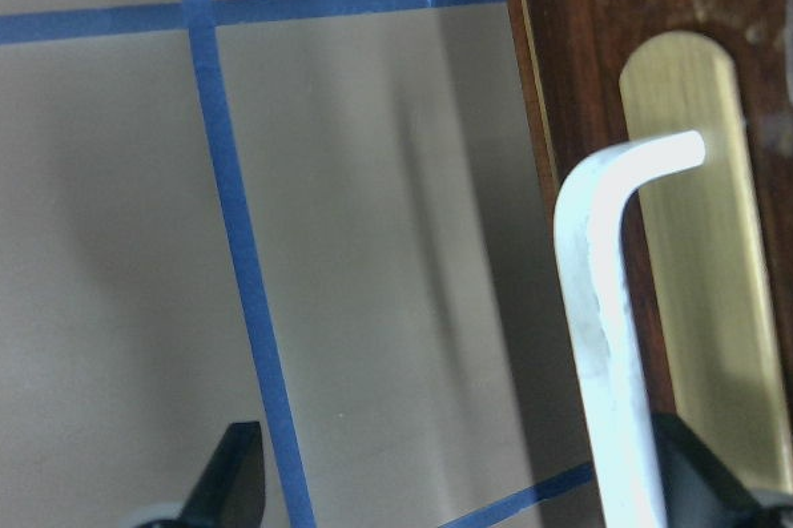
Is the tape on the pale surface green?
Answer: No, the tape is blue.
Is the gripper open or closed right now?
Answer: The gripper is open.
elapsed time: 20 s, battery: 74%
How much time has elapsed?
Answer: 20 seconds
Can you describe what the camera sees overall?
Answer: A pale grey surface is marked with strips of blue tape. On the right, a bent white bar stands in front of a brass-coloured plate with rounded ends on dark brown wood. Dark gripper fingertips show along the bottom edge.
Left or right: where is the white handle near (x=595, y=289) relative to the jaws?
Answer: right
